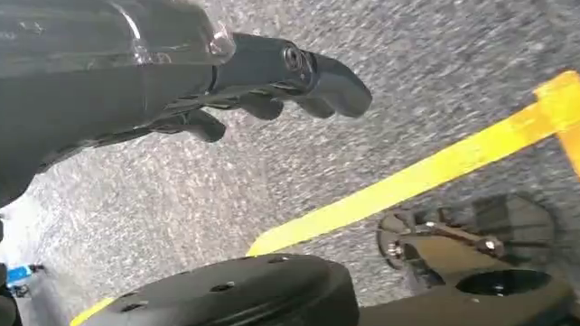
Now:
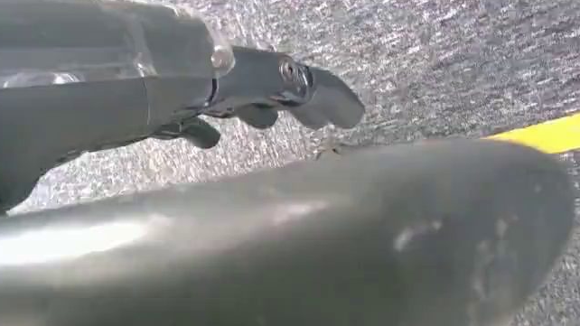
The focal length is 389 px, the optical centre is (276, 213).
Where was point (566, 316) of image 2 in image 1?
out of view
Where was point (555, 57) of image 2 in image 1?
out of view
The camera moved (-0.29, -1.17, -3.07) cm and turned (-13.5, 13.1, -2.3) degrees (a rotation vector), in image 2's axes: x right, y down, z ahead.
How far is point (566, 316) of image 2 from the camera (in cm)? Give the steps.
Match in image 1: out of view, so can't triangulate
Depth ≈ 54.8 cm
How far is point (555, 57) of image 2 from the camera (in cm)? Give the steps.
Match in image 1: out of view, so can't triangulate
Depth ≈ 45.7 cm
